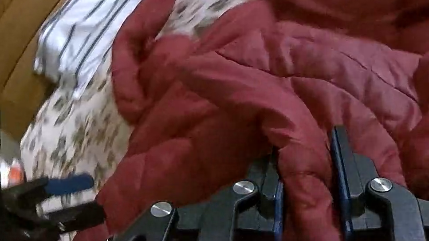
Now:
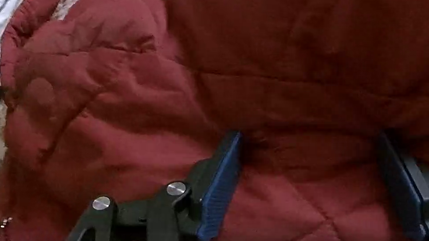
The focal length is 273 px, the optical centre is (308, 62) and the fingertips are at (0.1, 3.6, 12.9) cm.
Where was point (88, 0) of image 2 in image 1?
[241, 19]
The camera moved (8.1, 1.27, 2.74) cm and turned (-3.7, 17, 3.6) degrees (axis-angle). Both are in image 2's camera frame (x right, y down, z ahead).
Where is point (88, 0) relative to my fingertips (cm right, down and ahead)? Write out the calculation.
Same point in image 1: (241, 19)
Lens distortion: too large to triangulate
Depth: about 20.6 cm
Right of the camera: about -22.4 cm
Down from the camera: about -6.3 cm
Offset = (right, down, depth) - fingertips = (-22.4, -6.3, 20.6) - (0.1, 3.6, 12.9) = (-22.5, -9.9, 7.7) cm
Would closing now pinch that exact spot? no
